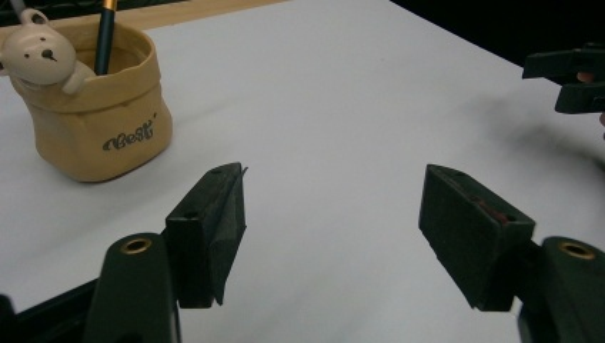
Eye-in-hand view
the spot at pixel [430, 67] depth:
17 inches.
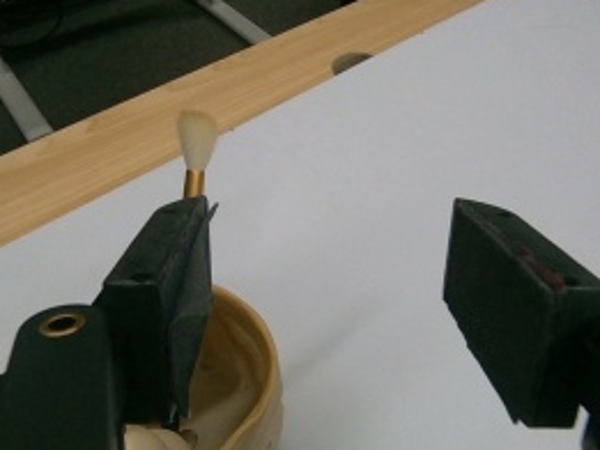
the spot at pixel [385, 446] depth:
9 inches.
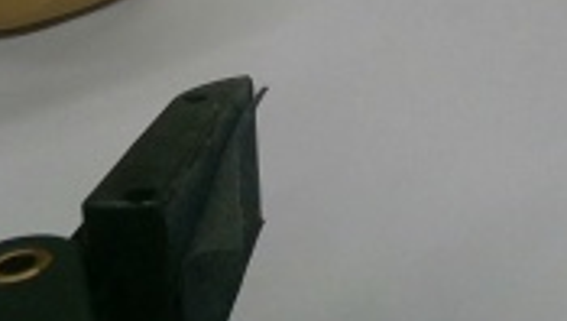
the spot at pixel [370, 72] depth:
8 inches.
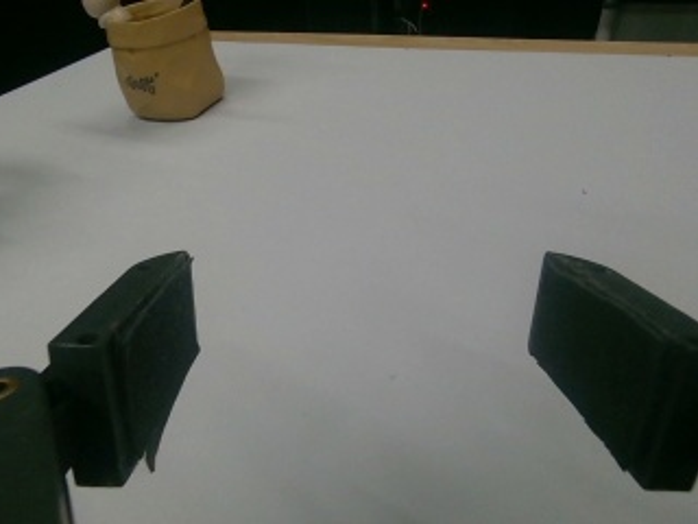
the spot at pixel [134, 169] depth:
13 inches.
